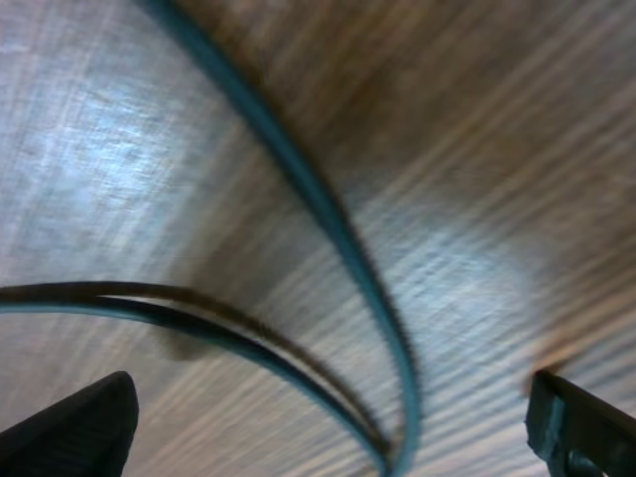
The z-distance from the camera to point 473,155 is 0.067 m.
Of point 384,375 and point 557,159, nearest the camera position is point 557,159.
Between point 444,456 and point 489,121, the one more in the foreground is point 489,121.
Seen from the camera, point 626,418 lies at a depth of 0.070 m.
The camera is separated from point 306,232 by 0.081 m.
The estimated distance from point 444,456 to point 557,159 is 0.090 m.
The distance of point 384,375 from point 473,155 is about 0.058 m.
